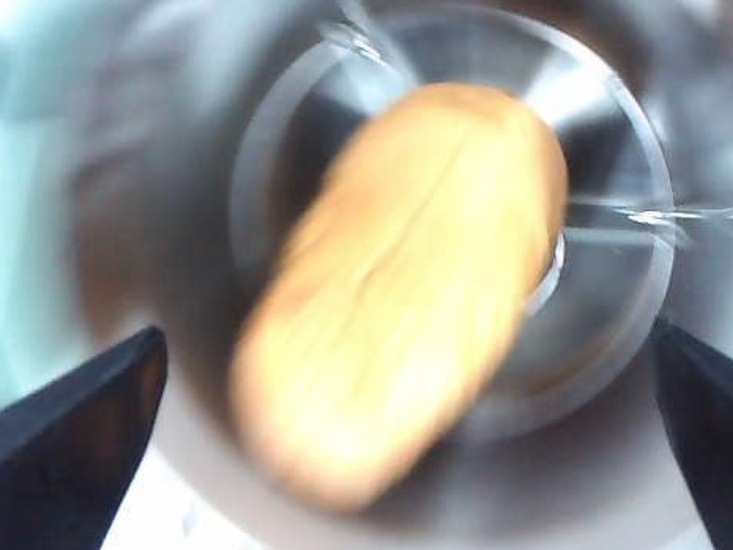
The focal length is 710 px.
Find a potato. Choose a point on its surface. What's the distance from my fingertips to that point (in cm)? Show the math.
Where the fingertips would meet: pixel (414, 348), depth ≈ 12.3 cm
Potato: pixel (383, 322), depth ≈ 14.1 cm
Forward = object depth − fingertip depth = 14.1 − 12.3 = 1.8 cm
Right of the fingertips ≈ -0.6 cm
Down from the fingertips ≈ -0.1 cm
Distance = √(forward² + right² + down²) = √(1.8² + (-0.6)² + (-0.1)²) = 1.9 cm
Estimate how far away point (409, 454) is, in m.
0.15
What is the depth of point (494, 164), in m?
0.14
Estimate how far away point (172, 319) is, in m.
0.17
